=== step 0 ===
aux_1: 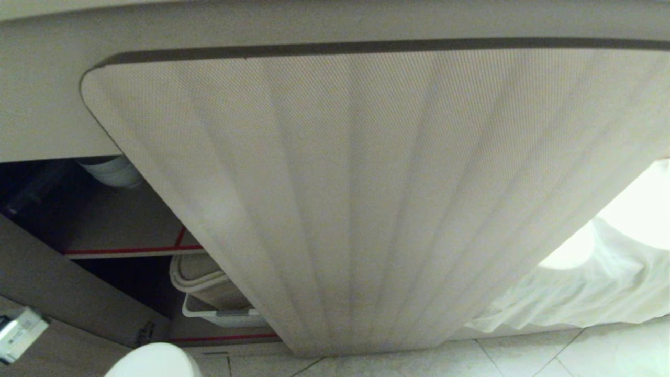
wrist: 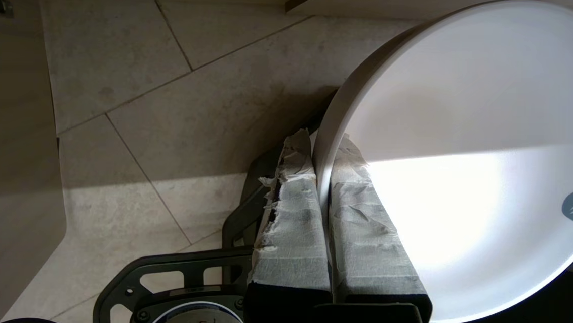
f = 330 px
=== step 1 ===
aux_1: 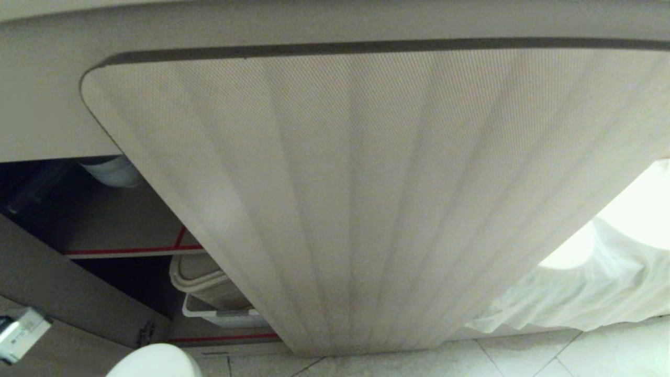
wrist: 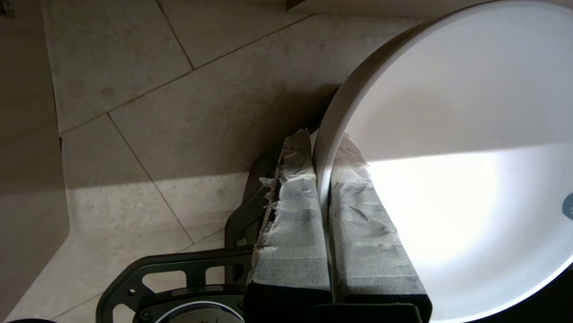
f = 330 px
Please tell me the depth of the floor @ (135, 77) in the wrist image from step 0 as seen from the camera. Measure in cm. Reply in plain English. From the lens, the floor @ (135, 77) in the wrist image from step 0 is about 63.2 centimetres away.
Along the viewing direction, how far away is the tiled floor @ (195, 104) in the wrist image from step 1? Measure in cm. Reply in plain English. The distance between the lens and the tiled floor @ (195, 104) in the wrist image from step 1 is 67.3 centimetres.
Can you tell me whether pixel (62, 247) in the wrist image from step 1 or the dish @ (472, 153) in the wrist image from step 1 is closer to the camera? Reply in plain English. Between pixel (62, 247) in the wrist image from step 1 and the dish @ (472, 153) in the wrist image from step 1, the one that comes first in depth is the dish @ (472, 153) in the wrist image from step 1.
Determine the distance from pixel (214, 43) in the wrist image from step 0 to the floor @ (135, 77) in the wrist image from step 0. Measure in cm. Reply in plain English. The 3D distance between pixel (214, 43) in the wrist image from step 0 and the floor @ (135, 77) in the wrist image from step 0 comes to 16.7 centimetres.
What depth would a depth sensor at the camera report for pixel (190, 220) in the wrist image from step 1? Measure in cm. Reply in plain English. The z-distance from the camera to pixel (190, 220) in the wrist image from step 1 is 74.1 centimetres.
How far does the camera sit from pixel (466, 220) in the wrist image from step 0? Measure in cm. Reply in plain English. As far as I can tell, pixel (466, 220) in the wrist image from step 0 is 18.5 centimetres from the camera.
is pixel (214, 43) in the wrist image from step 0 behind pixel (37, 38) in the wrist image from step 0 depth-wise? yes
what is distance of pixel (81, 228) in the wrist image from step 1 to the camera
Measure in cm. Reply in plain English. The z-distance from the camera to pixel (81, 228) in the wrist image from step 1 is 68.8 centimetres.
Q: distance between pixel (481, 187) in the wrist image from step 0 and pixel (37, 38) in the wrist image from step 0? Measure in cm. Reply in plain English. Pixel (37, 38) in the wrist image from step 0 lies at a distance from pixel (481, 187) in the wrist image from step 0 of about 63.8 centimetres.
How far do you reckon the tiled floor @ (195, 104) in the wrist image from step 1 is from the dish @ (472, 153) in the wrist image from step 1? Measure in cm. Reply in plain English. The 3D distance between the tiled floor @ (195, 104) in the wrist image from step 1 and the dish @ (472, 153) in the wrist image from step 1 comes to 58.2 centimetres.
